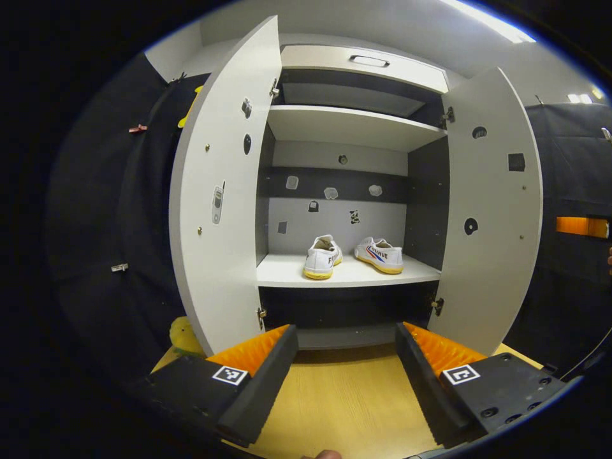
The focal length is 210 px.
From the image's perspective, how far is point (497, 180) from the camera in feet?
0.803

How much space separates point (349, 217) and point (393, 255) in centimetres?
27.4

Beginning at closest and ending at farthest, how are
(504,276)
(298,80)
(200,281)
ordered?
1. (200,281)
2. (504,276)
3. (298,80)

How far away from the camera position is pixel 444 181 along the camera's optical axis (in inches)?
17.27

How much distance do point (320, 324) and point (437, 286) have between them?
1.129 feet

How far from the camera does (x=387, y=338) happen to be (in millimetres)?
425

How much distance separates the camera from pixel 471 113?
10.91 inches

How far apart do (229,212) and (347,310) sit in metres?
0.507

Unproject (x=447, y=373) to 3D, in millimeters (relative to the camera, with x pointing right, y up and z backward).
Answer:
(60, -78, -54)

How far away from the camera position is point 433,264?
0.479 meters

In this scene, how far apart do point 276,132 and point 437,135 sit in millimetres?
495

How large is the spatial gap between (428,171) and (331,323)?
1.954 ft

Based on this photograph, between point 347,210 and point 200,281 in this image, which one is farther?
point 347,210

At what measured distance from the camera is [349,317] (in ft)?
1.817

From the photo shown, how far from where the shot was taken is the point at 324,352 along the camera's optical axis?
517 mm

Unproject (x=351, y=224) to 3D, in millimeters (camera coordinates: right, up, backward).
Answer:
(158, 19, -695)

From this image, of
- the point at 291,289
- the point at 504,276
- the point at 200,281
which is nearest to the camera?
the point at 200,281

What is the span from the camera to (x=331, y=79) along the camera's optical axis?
459mm

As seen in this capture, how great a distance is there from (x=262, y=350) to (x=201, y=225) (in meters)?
0.152

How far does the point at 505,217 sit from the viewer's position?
23.0 centimetres

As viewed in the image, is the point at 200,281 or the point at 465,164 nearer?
the point at 200,281

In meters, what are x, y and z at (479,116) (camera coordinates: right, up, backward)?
(0.361, 0.295, -0.256)

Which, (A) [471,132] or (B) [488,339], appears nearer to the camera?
(B) [488,339]
